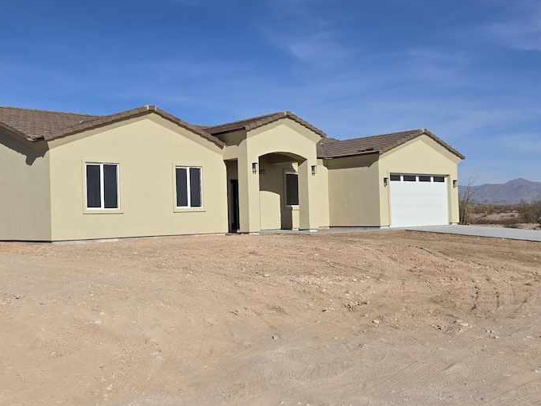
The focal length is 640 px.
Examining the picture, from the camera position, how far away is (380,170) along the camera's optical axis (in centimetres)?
2556

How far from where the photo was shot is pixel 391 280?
13.1m

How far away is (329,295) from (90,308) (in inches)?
167

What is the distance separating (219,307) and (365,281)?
3.97 meters

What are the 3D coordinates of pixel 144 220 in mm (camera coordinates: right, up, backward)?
(-3796, -529, -19143)

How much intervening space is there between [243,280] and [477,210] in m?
47.7

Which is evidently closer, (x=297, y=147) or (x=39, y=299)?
(x=39, y=299)

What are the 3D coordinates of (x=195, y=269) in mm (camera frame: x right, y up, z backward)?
(-1509, -1348, -12817)

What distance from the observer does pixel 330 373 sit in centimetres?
687

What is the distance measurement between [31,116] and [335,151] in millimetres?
12895

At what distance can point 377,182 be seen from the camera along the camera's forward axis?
25.5 m

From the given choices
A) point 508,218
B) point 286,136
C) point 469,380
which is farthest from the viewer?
point 508,218

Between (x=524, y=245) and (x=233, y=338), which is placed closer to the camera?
(x=233, y=338)

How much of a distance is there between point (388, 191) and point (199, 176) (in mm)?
8719

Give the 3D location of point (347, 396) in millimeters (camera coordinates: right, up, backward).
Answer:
(733, -1851, -6120)

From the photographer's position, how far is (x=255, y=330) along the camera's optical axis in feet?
29.2

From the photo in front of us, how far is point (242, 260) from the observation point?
47.1 ft

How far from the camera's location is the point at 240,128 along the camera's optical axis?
2124 centimetres

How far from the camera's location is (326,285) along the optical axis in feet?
39.4

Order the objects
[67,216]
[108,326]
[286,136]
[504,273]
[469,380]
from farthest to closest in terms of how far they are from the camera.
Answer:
[286,136]
[67,216]
[504,273]
[108,326]
[469,380]

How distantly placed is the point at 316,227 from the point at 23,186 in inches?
419

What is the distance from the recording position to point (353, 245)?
18124mm
